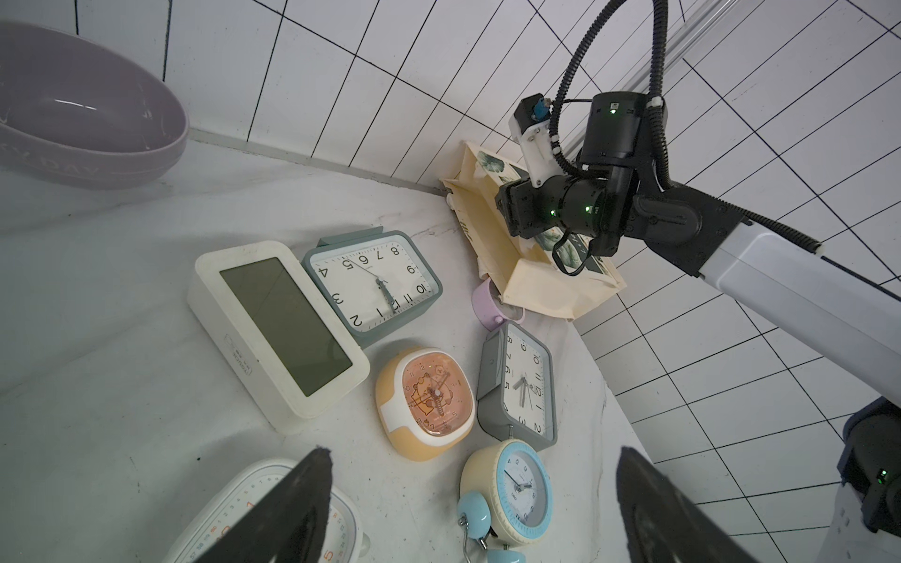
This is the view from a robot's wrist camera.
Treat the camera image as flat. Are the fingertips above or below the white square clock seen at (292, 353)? The fingertips appear below the white square clock seen at (292, 353) in the camera image.
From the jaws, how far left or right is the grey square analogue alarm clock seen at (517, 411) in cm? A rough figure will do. Laterally, the grey square analogue alarm clock seen at (517, 411) lies away from the gripper tips by 6 cm to the right.
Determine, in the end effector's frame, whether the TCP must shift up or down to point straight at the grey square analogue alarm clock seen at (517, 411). To aim directly at the grey square analogue alarm clock seen at (517, 411), the end effector must shift, in its own frame, down.
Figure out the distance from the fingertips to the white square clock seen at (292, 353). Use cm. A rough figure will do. Distance from the fingertips to the white square clock seen at (292, 353): 19 cm.
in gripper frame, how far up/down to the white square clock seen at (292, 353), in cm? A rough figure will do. For the arm to point straight at the white square clock seen at (292, 353), its up/down shift in gripper coordinates is 6 cm down.
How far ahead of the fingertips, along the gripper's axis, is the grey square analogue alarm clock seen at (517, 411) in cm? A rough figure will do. Moving straight along its axis, the tool tip reaches the level of the grey square analogue alarm clock seen at (517, 411) after 21 cm.
